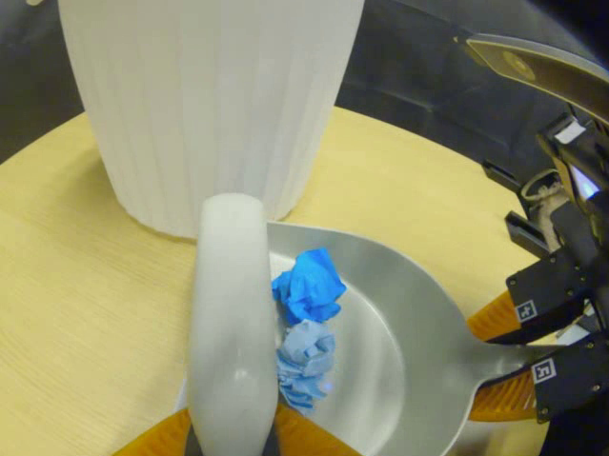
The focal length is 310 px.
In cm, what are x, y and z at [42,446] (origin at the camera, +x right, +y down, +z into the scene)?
(-20.0, 19.9, 11.2)

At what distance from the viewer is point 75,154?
15.39 inches

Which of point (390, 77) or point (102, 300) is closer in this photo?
point (102, 300)

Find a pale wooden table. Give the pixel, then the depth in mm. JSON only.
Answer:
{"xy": [0, 303], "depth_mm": 188}

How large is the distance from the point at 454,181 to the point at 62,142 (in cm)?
75.6

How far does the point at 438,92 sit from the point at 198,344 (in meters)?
0.987

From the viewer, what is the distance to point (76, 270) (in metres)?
0.246

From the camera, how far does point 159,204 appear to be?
0.249 m

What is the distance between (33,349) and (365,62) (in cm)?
99.3

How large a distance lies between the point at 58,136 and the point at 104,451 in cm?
60.2

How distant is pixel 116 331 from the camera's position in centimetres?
21.6

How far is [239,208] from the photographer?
0.539ft

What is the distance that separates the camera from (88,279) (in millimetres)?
243

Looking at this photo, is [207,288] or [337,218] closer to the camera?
[207,288]

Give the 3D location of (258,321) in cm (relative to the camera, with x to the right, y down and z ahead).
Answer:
(-1.8, 4.4, 12.1)

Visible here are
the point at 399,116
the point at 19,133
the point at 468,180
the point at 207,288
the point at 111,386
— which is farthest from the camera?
the point at 399,116

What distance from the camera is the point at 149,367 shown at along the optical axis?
0.664ft

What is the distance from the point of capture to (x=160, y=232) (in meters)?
0.309
